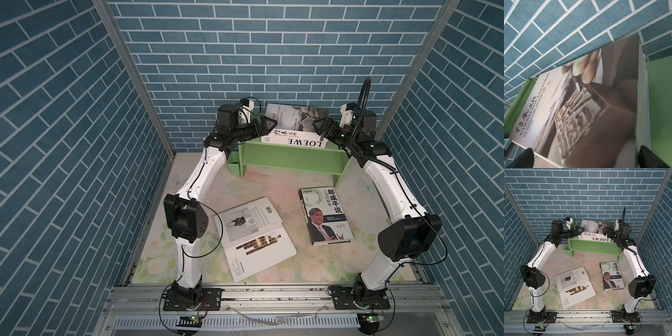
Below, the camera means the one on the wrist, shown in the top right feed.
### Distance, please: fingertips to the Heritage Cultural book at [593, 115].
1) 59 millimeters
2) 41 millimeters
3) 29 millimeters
2

